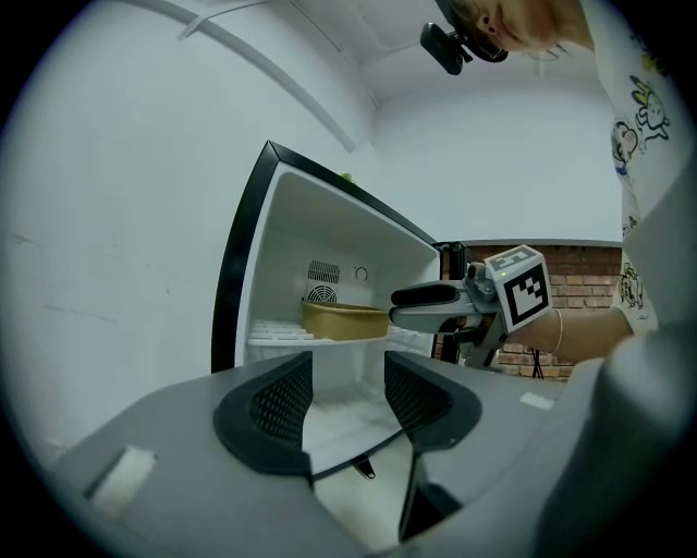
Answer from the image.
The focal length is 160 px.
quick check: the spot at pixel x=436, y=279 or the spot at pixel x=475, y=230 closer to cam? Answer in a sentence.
That would be the spot at pixel x=436, y=279.

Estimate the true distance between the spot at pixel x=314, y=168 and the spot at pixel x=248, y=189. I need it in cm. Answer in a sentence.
It comes to 8.2 centimeters.

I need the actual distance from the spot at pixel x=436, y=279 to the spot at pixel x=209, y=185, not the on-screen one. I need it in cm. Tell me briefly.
Just about 74.1 centimeters.

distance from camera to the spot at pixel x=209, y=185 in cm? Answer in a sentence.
It's 40.9 centimeters away.

